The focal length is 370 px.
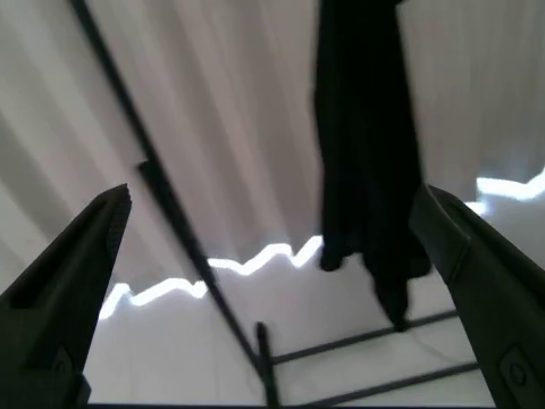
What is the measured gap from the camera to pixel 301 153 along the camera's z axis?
1.083 meters

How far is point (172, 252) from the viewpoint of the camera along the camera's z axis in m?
1.181

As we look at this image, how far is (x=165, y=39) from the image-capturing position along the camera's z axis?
831 mm

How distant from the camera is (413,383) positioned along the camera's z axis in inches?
34.60

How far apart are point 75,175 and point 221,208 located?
434mm

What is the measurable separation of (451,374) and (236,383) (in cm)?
52.1

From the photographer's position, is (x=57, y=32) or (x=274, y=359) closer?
(x=57, y=32)

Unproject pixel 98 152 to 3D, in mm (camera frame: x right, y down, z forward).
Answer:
(-478, -142, 967)

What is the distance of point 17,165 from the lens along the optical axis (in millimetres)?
940

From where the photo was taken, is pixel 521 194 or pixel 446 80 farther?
pixel 521 194

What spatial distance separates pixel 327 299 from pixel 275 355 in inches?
8.80

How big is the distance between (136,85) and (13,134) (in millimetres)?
356

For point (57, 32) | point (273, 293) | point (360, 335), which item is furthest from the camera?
point (273, 293)

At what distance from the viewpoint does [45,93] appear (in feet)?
2.806

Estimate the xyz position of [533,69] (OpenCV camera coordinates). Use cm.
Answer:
(69.2, -36.0, 103.4)

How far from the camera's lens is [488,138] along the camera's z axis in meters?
1.133

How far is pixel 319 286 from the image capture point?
113.2 centimetres

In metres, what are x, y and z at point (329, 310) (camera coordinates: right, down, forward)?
(0.161, 0.305, 1.067)

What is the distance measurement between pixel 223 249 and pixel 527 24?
3.402 feet

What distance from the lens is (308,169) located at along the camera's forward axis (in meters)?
1.119

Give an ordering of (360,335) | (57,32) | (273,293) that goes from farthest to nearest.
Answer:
(273,293) → (360,335) → (57,32)

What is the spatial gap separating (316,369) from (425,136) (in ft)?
2.335

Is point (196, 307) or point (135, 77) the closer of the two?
point (135, 77)
